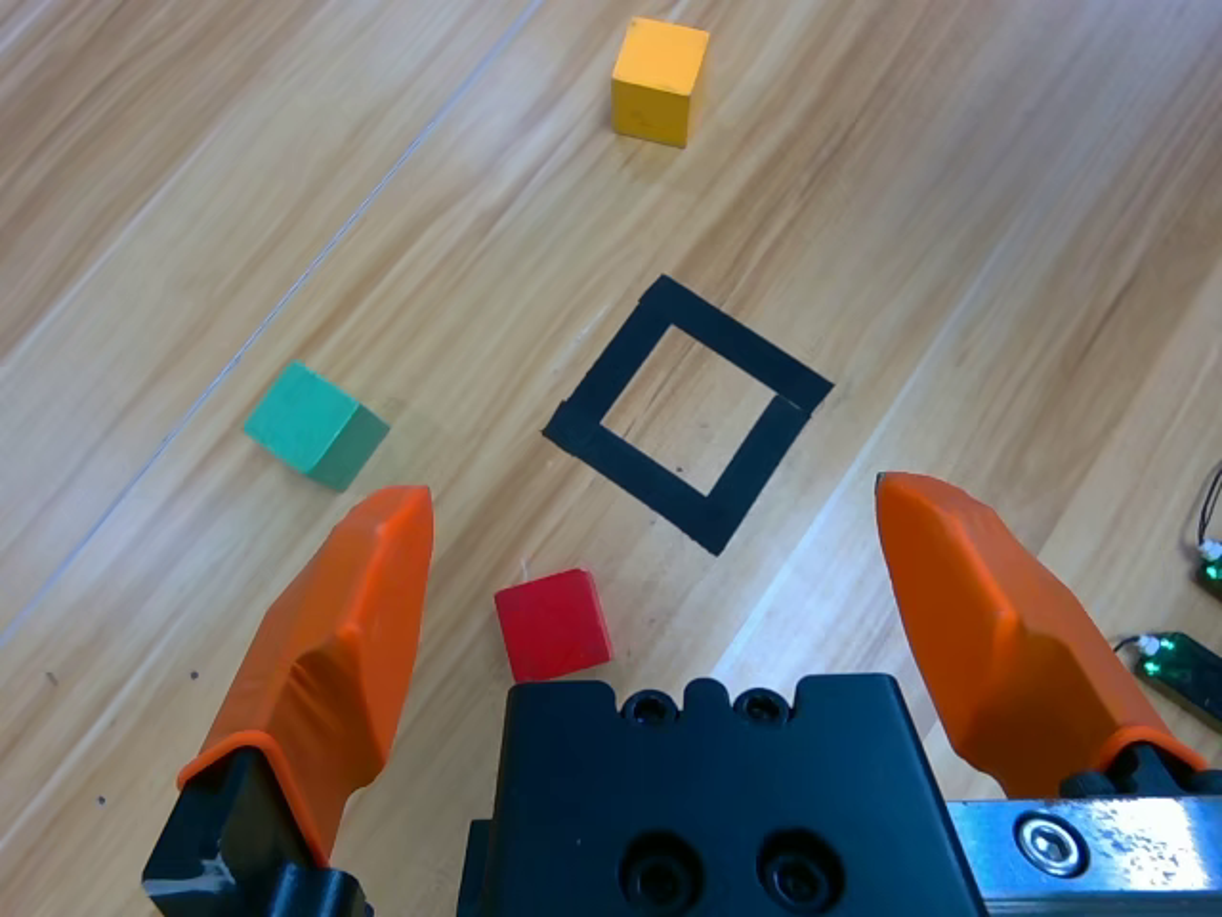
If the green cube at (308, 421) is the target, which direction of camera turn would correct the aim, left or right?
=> Left
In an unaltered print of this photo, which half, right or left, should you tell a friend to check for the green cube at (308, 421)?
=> Left
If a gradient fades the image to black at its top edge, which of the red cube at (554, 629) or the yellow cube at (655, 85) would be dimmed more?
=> The yellow cube
